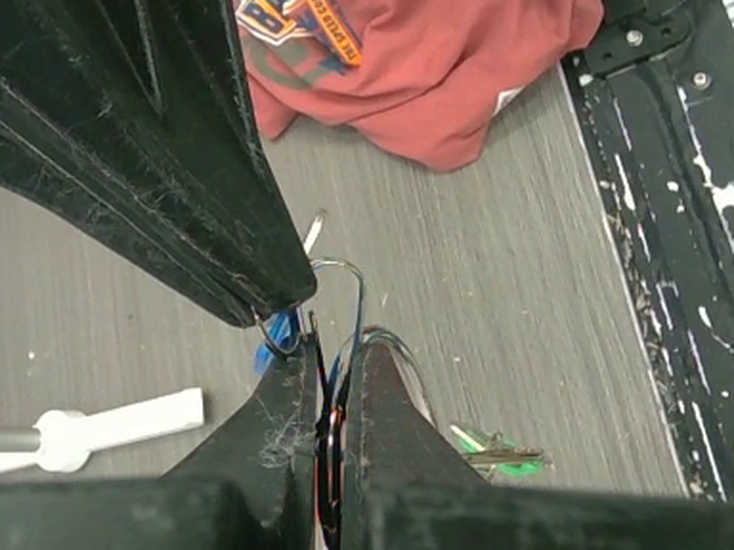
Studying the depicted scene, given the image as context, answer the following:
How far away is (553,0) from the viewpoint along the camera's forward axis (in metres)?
0.52

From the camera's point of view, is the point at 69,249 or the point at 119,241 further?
the point at 69,249

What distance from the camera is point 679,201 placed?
500 mm

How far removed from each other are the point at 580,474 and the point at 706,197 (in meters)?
0.20

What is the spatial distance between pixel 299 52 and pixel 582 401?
13.70 inches

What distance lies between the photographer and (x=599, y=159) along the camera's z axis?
0.53 m

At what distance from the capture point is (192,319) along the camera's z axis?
68.4 centimetres

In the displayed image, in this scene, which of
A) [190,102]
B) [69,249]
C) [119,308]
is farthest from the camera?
[69,249]

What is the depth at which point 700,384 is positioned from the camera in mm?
477

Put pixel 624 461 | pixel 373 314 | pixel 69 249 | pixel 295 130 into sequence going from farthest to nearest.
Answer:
pixel 69 249 → pixel 295 130 → pixel 373 314 → pixel 624 461

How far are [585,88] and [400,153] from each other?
0.14m

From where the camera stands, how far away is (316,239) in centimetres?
63.2

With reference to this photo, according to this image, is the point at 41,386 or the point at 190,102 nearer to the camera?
the point at 190,102

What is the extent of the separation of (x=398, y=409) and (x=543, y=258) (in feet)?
1.48

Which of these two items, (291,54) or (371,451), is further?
(291,54)

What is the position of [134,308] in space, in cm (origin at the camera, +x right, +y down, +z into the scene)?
(-22.7, 3.3, 72.2)

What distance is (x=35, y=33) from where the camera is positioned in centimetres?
8.5

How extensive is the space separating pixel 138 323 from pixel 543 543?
720mm

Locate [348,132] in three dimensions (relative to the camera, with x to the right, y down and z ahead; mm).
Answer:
(-16, -121, 634)

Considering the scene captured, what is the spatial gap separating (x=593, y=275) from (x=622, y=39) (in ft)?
0.55

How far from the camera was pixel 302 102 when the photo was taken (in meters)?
0.61

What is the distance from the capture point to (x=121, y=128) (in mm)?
94

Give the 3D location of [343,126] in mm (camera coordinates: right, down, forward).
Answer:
(-21, -126, 637)
